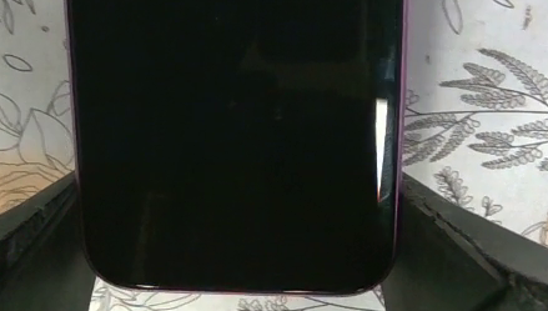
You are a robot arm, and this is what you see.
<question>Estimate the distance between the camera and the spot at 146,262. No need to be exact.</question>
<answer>About 116 millimetres.</answer>
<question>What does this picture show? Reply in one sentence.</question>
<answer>A phone with a dark, glossy screen and a thin purplish edge is seen from above, with dark gripper fingers on either side and a pale surface printed with leafy line drawings beneath.</answer>
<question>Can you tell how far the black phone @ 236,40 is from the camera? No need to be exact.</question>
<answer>About 101 millimetres.</answer>
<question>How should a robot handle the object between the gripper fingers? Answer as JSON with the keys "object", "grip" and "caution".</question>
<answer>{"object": "phone", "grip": "hold it gently by its side edges", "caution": "avoid squeezing hard, dropping it or scratching the glossy screen"}</answer>
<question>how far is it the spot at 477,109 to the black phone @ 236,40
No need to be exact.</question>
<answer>About 86 millimetres.</answer>
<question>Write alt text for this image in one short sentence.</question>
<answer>A phone with a blank screen between two gripper fingers over a botanical-print surface.</answer>
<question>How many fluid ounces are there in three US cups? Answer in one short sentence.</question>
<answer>Three US cups hold 24 US fluid ounces.</answer>
